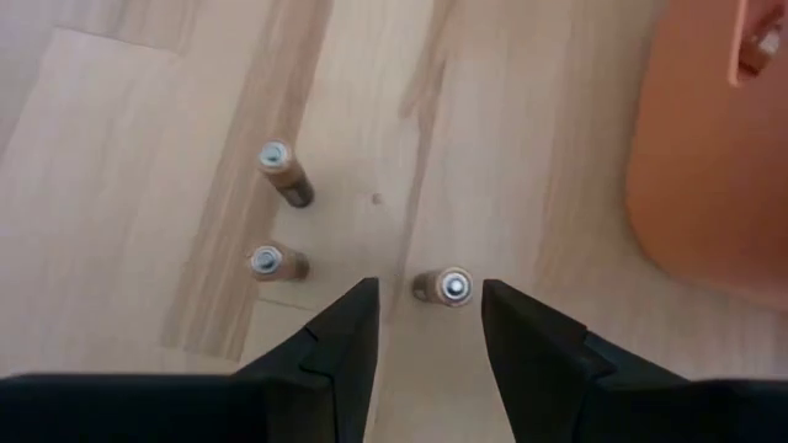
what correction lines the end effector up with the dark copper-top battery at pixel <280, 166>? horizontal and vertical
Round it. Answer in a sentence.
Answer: The end effector points straight at the dark copper-top battery at pixel <280, 166> after shifting 0.04 metres left and 0.03 metres up.
